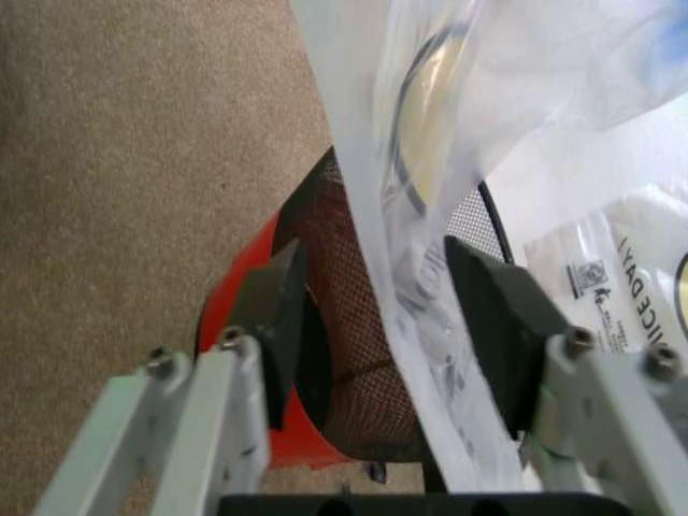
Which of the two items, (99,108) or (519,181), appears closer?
(99,108)

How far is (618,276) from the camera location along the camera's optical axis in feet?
1.43

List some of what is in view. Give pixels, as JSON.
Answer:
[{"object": "trash bin", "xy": [355, 356]}]

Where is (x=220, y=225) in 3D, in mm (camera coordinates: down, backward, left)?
(-33, -427, 147)

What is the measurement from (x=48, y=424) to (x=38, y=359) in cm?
4.1

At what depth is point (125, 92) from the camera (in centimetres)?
38.5

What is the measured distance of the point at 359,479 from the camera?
18.44 inches

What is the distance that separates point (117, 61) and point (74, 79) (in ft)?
0.17

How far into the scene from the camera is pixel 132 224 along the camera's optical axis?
0.35 m

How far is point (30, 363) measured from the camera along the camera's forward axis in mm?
280

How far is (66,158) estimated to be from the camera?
32.8 cm

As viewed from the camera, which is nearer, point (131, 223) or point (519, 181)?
point (131, 223)

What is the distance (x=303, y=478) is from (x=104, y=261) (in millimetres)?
272

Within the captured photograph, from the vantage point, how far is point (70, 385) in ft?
0.96

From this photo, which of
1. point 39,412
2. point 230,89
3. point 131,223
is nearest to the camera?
point 39,412

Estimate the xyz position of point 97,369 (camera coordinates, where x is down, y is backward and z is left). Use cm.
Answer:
(7.2, -30.7, 21.6)

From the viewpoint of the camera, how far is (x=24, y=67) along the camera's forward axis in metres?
0.33

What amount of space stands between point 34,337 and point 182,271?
0.13m
